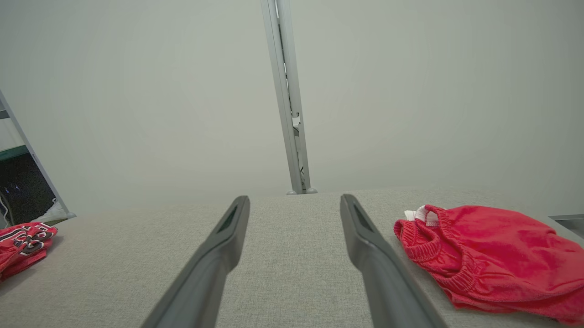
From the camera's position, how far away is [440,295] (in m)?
0.21

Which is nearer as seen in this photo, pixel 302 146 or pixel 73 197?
pixel 302 146

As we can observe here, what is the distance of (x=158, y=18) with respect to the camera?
0.61 metres

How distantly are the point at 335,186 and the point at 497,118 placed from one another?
0.50m

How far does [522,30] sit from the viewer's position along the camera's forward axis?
52.1 centimetres

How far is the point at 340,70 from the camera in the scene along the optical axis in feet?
2.05

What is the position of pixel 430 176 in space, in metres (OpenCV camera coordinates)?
(0.443, -0.020, 0.708)

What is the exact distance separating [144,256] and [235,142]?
0.47 meters

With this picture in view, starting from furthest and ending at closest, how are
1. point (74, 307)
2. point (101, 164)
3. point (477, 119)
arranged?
1. point (101, 164)
2. point (477, 119)
3. point (74, 307)

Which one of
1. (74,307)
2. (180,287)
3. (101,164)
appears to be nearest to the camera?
(180,287)

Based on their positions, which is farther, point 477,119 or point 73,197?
point 73,197

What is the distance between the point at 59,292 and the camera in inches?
11.38

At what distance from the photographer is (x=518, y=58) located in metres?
0.55

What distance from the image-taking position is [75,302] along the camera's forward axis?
0.27m

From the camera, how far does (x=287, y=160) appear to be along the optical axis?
2.428 feet

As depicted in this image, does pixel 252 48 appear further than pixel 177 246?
Yes

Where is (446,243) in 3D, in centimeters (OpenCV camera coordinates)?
(16.8, 6.6, 23.9)

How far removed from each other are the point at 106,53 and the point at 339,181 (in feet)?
2.72

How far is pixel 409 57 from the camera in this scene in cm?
58.7

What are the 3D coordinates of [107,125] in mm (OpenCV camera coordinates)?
(-627, -199, 749)

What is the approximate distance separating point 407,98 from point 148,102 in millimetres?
788

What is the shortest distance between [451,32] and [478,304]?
2.155ft

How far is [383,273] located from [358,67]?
2.189ft
